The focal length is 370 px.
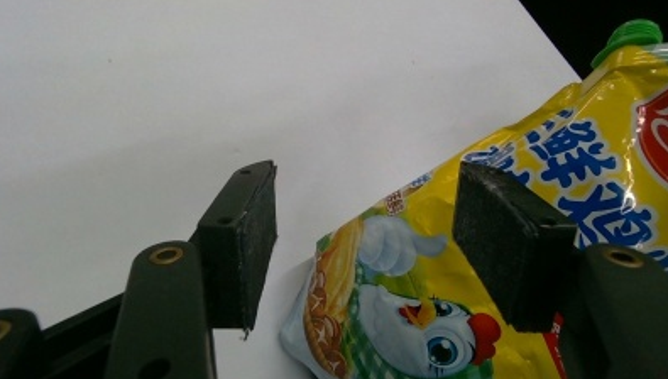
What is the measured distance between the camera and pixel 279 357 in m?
0.184

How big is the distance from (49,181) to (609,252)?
8.29 inches

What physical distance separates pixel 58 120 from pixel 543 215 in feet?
0.704

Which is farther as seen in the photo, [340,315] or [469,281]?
[340,315]

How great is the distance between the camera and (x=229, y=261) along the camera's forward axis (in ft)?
0.237

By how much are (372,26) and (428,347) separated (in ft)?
0.978

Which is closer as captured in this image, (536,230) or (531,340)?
(536,230)

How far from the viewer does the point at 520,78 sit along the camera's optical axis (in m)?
0.430

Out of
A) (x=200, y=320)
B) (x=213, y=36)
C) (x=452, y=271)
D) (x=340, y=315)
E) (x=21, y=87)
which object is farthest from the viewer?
(x=213, y=36)

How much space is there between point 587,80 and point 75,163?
0.760 ft

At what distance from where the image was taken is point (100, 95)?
0.197 metres

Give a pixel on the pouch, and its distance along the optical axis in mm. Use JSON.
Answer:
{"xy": [440, 274], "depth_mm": 137}

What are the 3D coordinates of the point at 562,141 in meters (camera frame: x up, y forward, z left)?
(0.017, 0.126, -0.079)

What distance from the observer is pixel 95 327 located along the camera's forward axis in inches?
2.46

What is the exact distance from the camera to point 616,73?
0.130 metres

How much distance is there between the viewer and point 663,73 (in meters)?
0.120

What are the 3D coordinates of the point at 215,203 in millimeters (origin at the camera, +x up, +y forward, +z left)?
(-3, 80, 26)

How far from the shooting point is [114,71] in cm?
20.6
